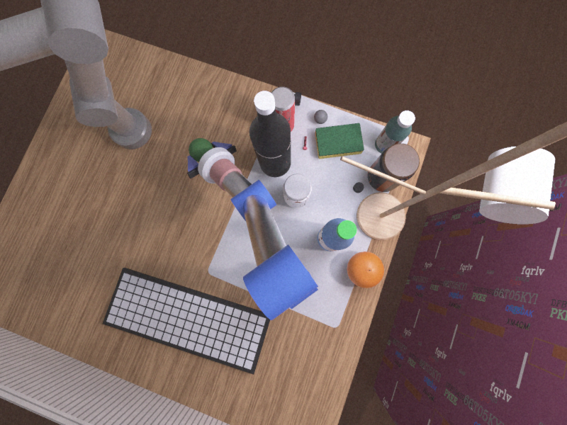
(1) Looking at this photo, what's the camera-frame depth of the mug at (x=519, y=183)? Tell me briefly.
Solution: Approximately 41 centimetres.
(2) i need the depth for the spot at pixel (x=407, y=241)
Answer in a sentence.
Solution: It's about 144 centimetres away.
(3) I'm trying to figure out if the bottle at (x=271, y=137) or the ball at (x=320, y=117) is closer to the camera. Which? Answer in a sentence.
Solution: The closer one is the bottle.
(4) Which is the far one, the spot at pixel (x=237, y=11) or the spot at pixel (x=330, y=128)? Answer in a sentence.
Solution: That would be the spot at pixel (x=237, y=11).
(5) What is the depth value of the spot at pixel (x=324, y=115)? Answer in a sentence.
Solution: It's roughly 74 centimetres from the lens.
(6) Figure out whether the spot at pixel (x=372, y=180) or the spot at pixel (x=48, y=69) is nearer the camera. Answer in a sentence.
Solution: That's the spot at pixel (x=372, y=180).
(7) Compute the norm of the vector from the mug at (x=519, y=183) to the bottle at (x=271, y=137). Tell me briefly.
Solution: About 37 centimetres apart.
